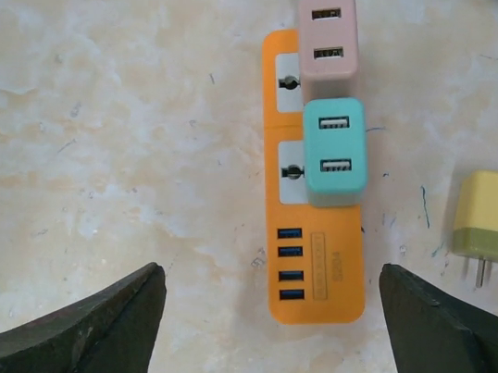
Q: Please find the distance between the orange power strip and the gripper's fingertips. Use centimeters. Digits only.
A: 5.9
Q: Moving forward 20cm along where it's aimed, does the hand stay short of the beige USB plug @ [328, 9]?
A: no
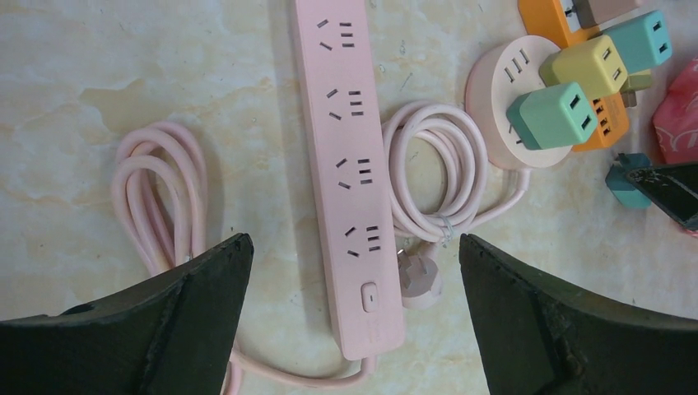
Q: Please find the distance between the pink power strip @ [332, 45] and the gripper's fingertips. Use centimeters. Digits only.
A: 12.8
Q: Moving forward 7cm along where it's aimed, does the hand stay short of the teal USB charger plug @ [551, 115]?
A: yes
